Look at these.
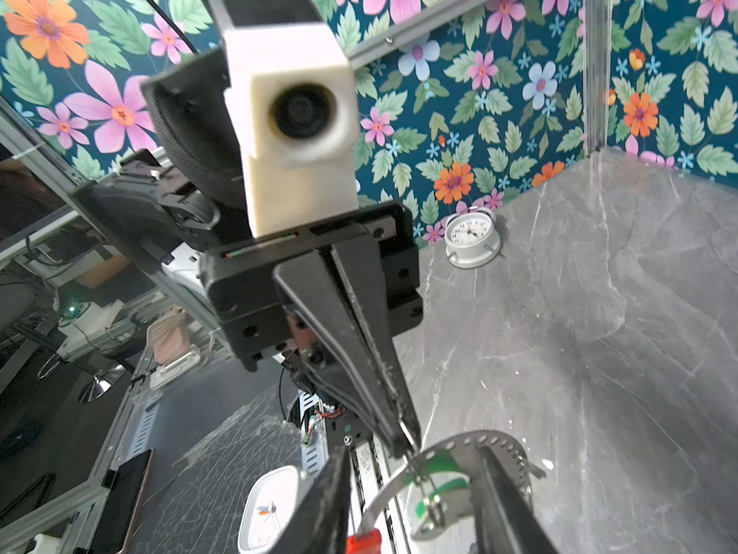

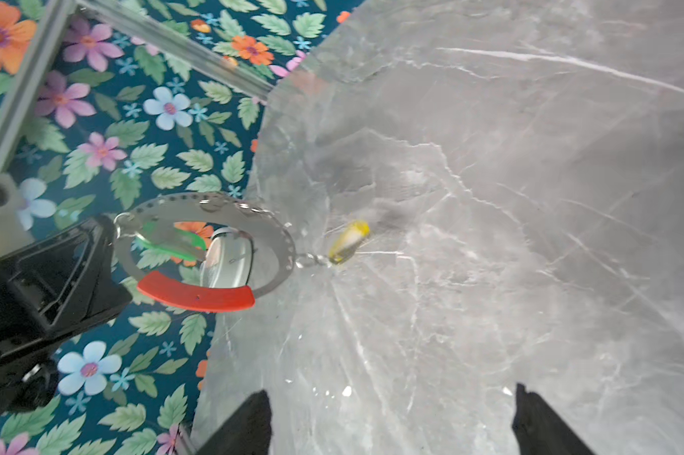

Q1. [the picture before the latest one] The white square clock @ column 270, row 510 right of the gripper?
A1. nope

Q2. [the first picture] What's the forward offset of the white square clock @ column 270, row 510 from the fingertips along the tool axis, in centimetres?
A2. 19.3

